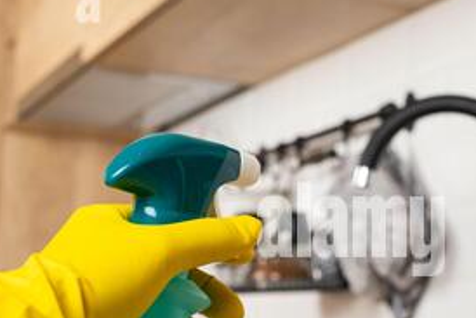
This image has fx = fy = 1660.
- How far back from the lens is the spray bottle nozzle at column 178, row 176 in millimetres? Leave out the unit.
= 980
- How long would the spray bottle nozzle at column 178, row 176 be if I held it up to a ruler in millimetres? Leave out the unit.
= 91
